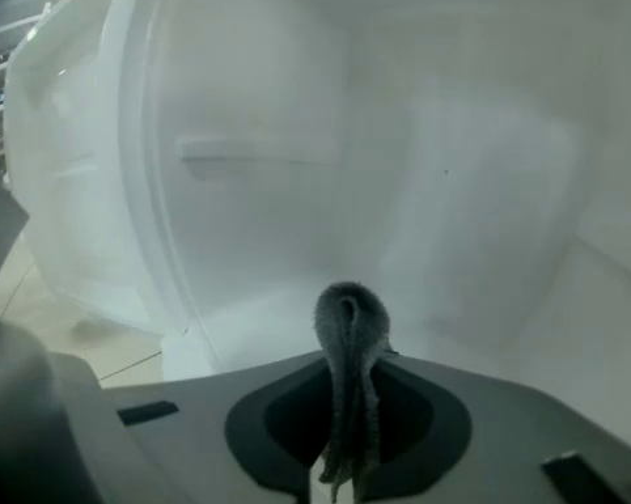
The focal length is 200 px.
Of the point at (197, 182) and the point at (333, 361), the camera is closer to the point at (333, 361).
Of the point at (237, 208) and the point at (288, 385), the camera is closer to the point at (288, 385).
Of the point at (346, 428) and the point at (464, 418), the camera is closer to the point at (464, 418).
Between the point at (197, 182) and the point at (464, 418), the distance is 177 millimetres.
